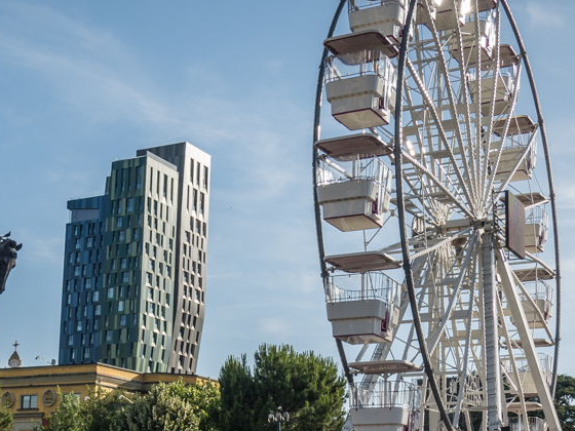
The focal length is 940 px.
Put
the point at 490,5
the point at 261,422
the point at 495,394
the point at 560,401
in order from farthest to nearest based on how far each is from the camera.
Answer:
the point at 560,401 > the point at 261,422 > the point at 490,5 > the point at 495,394

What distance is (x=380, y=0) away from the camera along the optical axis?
2975 centimetres

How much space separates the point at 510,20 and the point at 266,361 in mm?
22495

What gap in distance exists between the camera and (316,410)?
4788 centimetres

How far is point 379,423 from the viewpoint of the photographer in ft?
88.0

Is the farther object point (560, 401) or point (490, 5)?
point (560, 401)

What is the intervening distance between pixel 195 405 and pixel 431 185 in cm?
2726

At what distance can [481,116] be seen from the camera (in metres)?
32.9

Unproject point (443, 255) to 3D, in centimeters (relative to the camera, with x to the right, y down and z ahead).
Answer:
(509, 132, 3139)

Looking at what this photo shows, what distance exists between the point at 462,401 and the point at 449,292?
153 inches

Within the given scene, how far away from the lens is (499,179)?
3378cm

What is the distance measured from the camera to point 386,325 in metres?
27.8

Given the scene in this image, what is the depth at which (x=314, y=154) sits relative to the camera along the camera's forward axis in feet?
98.7

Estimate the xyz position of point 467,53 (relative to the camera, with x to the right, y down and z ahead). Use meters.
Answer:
(5.98, -5.36, 32.48)

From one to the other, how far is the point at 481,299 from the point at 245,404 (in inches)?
837

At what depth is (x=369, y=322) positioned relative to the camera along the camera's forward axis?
27594 millimetres

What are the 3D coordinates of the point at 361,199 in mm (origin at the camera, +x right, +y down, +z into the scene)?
(2181, -450, 28175)

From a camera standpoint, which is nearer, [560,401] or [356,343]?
[356,343]

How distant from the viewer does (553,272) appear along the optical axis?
36.1 m

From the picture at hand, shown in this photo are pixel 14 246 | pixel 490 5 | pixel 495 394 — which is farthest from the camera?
pixel 490 5

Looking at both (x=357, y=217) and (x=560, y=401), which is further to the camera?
(x=560, y=401)

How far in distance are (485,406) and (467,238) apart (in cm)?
619

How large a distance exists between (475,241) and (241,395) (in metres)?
21.2
